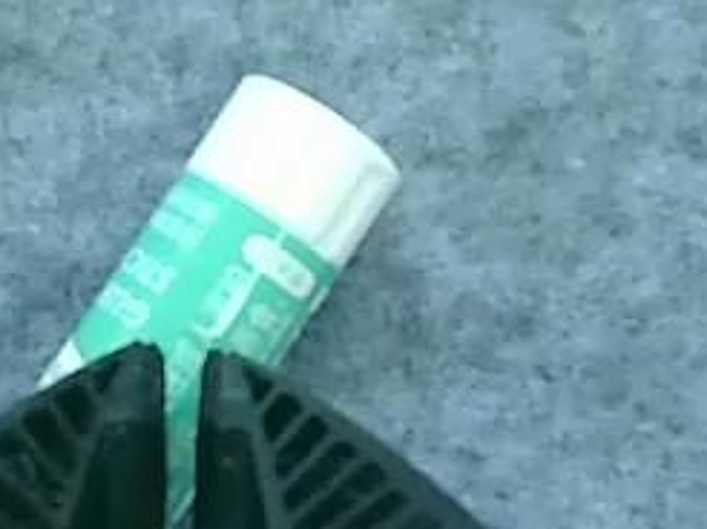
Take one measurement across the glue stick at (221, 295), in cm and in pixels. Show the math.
Actual span ≈ 1.9 cm
Opposite edges: (137, 239), (292, 343)
Span in the image = √((292 - 137)² + (343 - 239)²) = 187 px
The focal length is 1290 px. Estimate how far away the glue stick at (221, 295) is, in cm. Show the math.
Depth = focal length · actual span / span in the image = 1290 · 1.9 / 187 = 13.1 cm
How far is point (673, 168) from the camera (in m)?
0.145
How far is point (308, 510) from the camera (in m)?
0.102
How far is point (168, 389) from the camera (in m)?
0.123
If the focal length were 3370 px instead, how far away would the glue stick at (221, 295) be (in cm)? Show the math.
Depth = focal length · actual span / span in the image = 3370 · 1.9 / 187 = 34.2 cm
